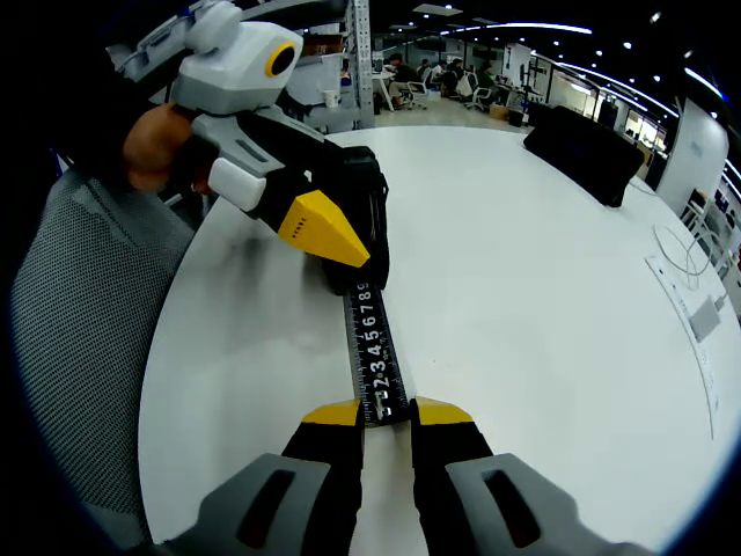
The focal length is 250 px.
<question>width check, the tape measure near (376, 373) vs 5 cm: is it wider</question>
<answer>No</answer>
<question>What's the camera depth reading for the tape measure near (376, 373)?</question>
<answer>12.0 cm</answer>
